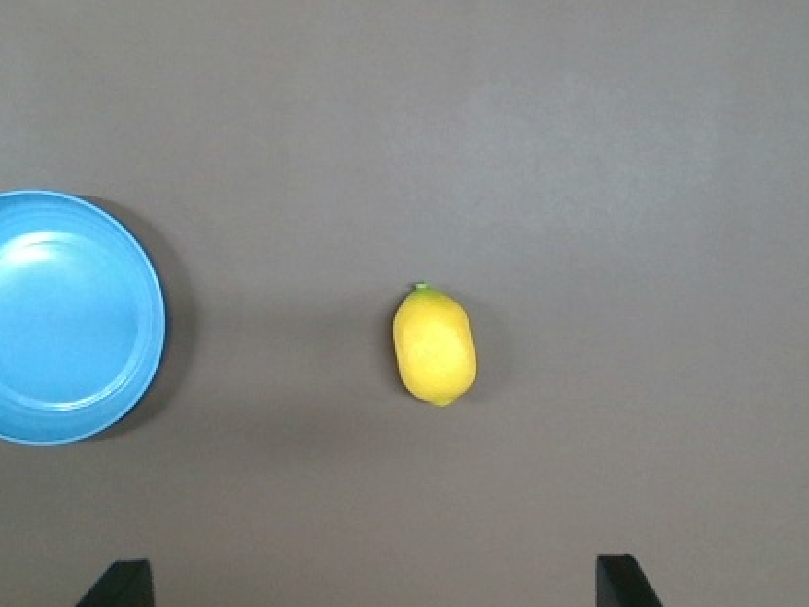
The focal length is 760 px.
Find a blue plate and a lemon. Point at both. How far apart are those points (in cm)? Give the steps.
Blue plate: pixel (35, 304), depth ≈ 59.1 cm
Lemon: pixel (432, 339), depth ≈ 54.0 cm
Difference across the image ≈ 31.3 cm
Depth difference = 59.1 − 54.0 = 5.1 cm
Distance = √(difference across the image² + depth difference²) = √(31.3² + 5.1²) = 31.7 cm
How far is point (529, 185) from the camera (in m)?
0.594
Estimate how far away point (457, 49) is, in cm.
58.6
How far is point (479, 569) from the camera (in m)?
0.619
